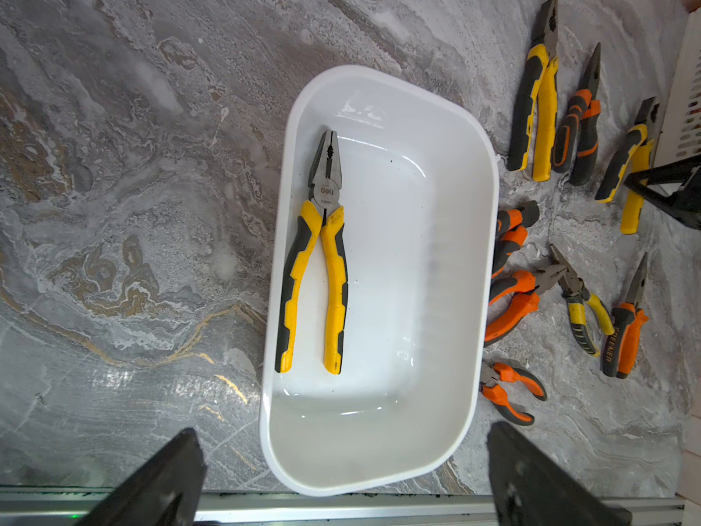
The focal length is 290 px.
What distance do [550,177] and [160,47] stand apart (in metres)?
0.389

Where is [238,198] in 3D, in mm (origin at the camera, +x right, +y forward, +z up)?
(-80, 211, 43)

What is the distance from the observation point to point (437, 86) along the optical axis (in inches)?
10.93

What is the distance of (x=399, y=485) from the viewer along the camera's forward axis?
27.6 cm

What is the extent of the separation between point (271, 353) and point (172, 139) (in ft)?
0.481

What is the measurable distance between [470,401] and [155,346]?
0.733ft

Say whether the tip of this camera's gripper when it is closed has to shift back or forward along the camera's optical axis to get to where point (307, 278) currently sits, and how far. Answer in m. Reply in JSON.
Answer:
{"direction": "forward", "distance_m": 0.136}

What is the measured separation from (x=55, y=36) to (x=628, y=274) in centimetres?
63.6

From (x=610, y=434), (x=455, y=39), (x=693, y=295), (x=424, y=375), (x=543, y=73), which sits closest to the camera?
(x=424, y=375)

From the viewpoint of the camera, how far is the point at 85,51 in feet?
0.567

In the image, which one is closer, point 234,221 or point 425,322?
point 234,221

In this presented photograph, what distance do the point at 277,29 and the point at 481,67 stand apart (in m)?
0.201

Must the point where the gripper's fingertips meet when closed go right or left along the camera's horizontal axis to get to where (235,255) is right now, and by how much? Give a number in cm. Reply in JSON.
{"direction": "left", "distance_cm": 8.1}

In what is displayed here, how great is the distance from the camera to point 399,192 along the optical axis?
26.0cm

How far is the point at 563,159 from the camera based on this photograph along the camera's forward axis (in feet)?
1.104

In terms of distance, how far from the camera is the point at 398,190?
25.9 centimetres

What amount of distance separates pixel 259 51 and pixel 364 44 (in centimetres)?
8.8

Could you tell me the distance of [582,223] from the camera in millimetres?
376

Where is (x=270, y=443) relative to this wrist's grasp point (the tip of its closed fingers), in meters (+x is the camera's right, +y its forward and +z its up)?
(-0.043, 0.067, -0.042)

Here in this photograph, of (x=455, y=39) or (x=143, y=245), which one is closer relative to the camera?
(x=143, y=245)

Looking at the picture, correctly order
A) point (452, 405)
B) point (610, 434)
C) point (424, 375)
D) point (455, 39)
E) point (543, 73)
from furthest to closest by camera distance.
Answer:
point (610, 434) → point (543, 73) → point (455, 39) → point (424, 375) → point (452, 405)

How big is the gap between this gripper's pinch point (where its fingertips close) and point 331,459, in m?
0.126

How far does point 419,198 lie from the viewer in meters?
0.267

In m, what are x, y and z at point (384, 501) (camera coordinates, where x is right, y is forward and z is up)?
(0.032, 0.271, -0.209)

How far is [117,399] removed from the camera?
0.184 metres

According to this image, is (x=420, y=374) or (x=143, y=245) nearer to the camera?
(x=143, y=245)

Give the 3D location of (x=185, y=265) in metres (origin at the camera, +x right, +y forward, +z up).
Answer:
(-0.112, 0.198, -0.002)
